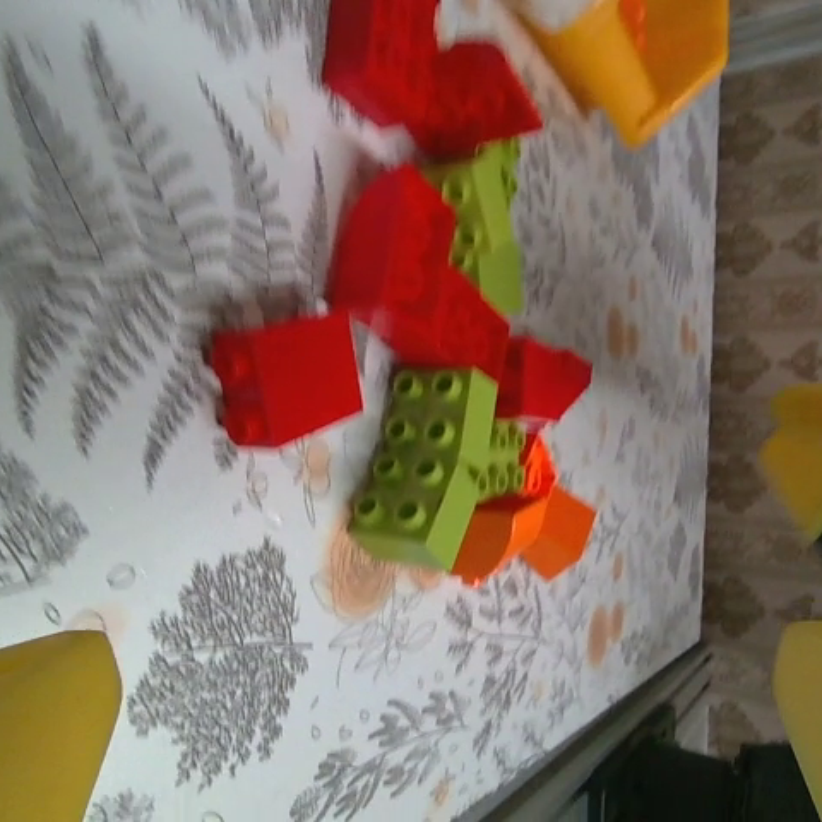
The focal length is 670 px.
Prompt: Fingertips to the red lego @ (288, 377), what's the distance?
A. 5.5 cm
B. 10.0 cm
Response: B

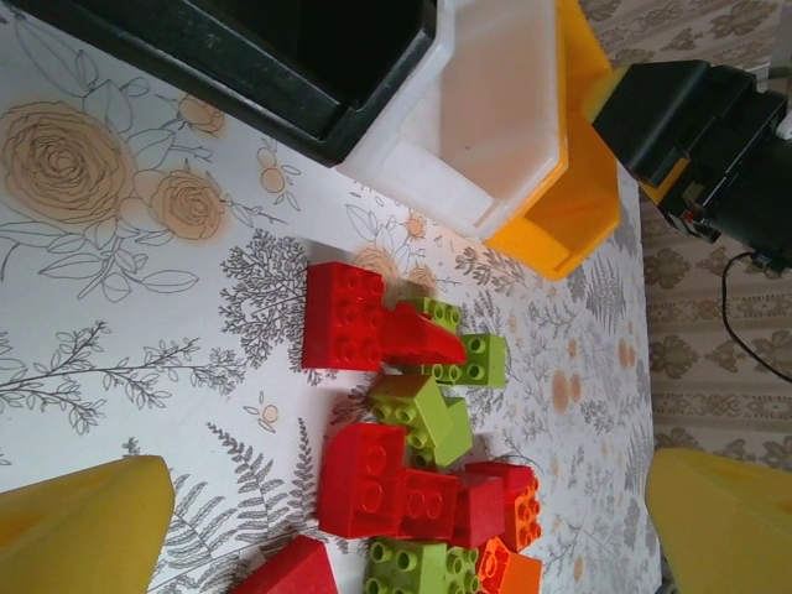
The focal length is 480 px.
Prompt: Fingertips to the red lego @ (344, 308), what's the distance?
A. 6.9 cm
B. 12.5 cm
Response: B

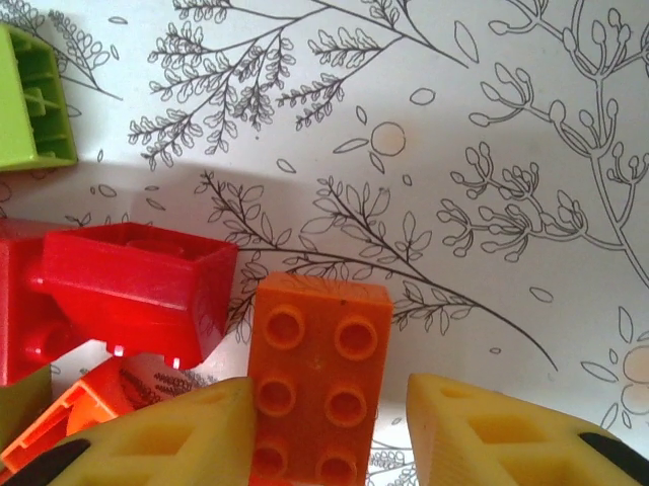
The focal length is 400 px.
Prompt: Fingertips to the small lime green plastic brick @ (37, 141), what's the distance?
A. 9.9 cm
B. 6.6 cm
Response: A

